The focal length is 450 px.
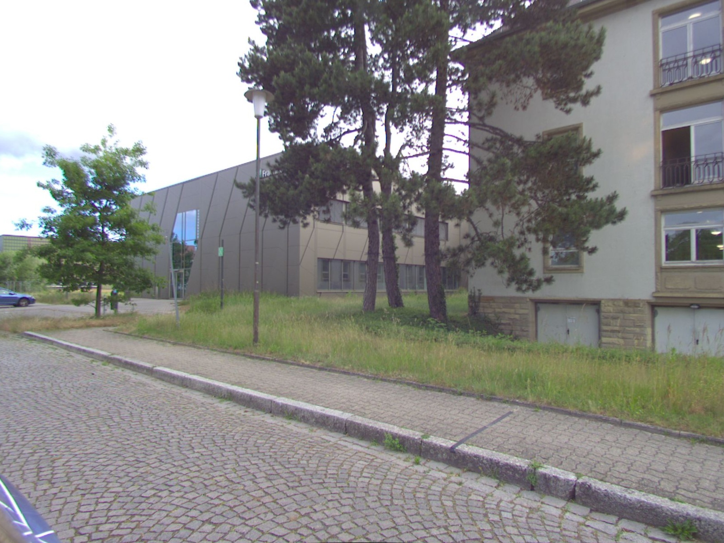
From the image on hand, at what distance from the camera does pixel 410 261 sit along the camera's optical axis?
37.3 m

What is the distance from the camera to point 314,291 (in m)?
29.2

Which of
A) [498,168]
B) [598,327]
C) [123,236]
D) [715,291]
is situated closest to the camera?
[498,168]

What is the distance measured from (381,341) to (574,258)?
6.08 m

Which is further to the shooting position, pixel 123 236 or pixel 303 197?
pixel 123 236

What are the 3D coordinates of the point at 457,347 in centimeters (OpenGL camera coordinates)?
(208, -161, -982)

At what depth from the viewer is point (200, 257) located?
36.5 meters

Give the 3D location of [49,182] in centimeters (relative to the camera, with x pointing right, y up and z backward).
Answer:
(-1270, 351, -1846)

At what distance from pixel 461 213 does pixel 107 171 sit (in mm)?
14012

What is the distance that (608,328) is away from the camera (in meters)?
16.6

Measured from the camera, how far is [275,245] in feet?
99.0

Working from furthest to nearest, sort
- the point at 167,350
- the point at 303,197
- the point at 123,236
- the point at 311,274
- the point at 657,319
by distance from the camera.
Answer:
the point at 311,274 → the point at 123,236 → the point at 657,319 → the point at 303,197 → the point at 167,350

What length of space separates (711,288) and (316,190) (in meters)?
13.2

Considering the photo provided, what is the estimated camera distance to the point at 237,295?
89.9 ft

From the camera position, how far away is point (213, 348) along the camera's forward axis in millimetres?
9991

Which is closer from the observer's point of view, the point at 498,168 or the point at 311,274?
the point at 498,168

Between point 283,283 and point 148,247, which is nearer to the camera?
point 148,247

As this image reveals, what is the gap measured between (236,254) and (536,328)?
22.0 m

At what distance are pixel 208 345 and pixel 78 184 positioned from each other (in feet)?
35.9

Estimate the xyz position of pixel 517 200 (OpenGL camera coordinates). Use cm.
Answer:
(411, 182, -1187)

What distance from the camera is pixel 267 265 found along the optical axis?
1205 inches

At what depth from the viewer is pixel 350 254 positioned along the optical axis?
3202 cm

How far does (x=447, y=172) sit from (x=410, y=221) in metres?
3.53
